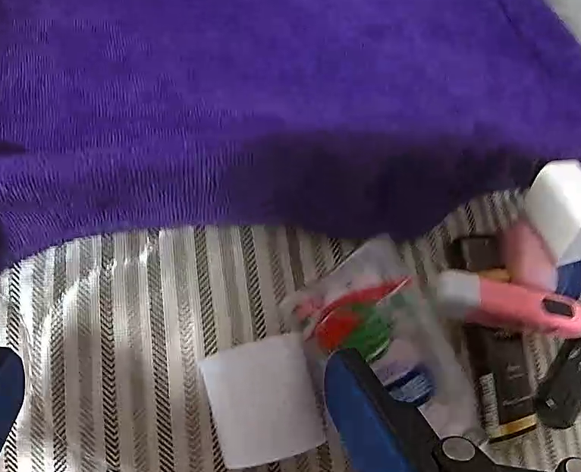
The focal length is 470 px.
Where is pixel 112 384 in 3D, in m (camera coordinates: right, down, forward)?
(-0.052, 0.045, 0.127)

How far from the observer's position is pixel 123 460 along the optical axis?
0.119m

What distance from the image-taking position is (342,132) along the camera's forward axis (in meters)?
0.138

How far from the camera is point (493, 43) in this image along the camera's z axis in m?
0.243

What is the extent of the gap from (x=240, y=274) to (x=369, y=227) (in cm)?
4.7

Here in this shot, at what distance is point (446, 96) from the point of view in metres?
0.208

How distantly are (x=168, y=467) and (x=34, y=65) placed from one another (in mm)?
162

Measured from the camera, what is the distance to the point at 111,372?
0.128 m

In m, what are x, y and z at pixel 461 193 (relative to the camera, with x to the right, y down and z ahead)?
(0.064, -0.015, 0.165)

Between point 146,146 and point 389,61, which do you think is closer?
point 146,146

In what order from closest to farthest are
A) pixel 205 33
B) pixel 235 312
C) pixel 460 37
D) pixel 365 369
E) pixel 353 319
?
pixel 365 369 → pixel 353 319 → pixel 235 312 → pixel 205 33 → pixel 460 37

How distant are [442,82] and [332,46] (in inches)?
2.25

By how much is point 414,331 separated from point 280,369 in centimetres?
3.7

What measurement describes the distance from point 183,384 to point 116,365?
2.1 centimetres

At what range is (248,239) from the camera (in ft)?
0.519

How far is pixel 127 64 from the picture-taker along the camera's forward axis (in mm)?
174

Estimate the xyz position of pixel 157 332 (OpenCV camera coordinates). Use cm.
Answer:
(-4.0, 3.0, 13.7)

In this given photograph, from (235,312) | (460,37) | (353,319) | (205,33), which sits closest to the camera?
(353,319)

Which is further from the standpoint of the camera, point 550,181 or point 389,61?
point 389,61

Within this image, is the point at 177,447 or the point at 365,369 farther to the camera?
the point at 177,447

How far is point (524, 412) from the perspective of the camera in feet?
0.481

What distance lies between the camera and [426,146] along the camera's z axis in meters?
0.143

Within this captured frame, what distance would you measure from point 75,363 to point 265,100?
121mm
